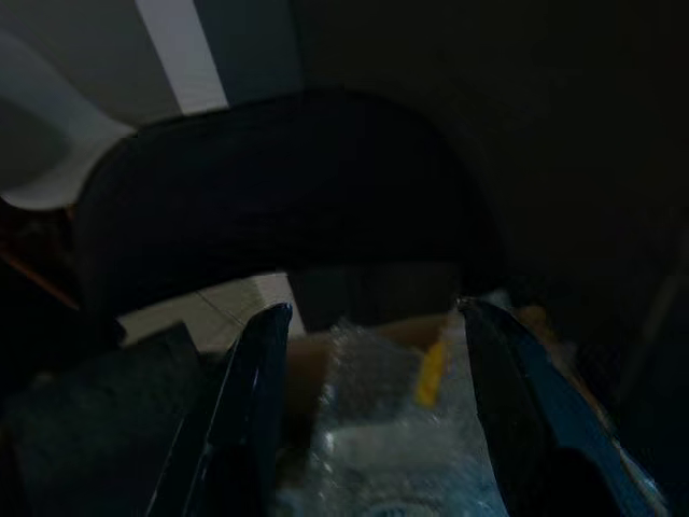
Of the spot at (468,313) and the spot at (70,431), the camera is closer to the spot at (468,313).
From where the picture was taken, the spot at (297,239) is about 45.1 centimeters away.
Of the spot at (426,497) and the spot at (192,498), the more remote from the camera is the spot at (426,497).
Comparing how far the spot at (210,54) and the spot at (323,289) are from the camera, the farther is the spot at (323,289).
